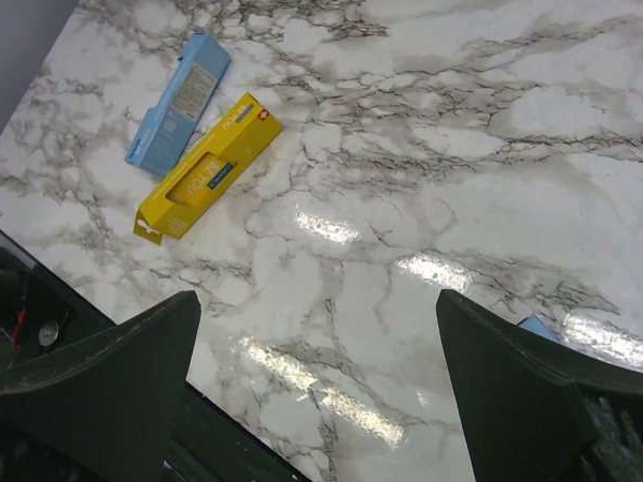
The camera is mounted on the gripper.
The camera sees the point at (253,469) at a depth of 33.7 centimetres.
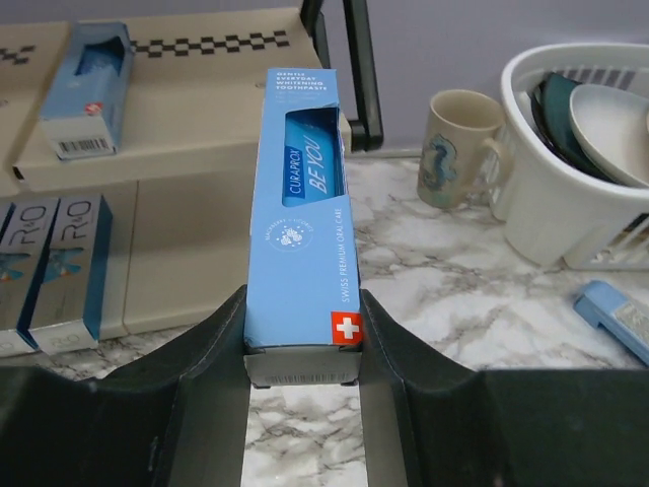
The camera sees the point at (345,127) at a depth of 29.4 centimetres.
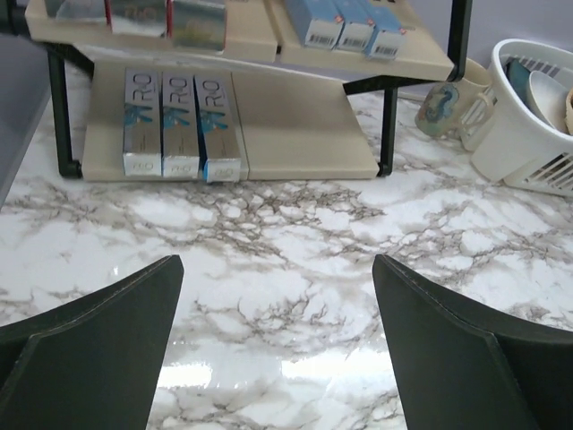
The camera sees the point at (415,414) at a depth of 9.9 centimetres.
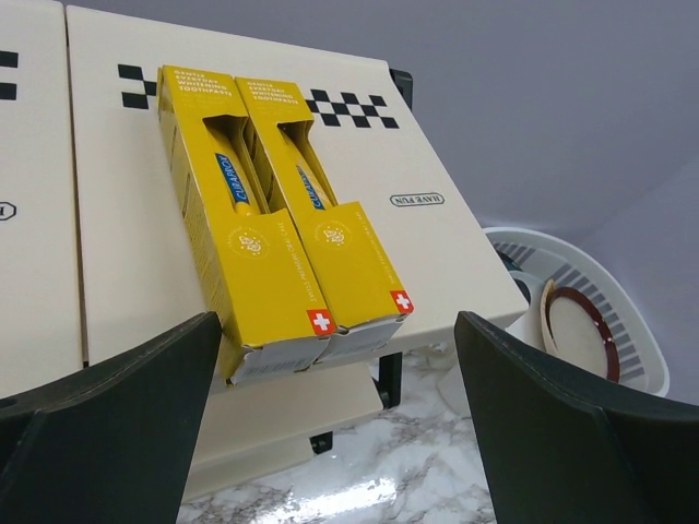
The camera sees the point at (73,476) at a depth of 7.4 centimetres.
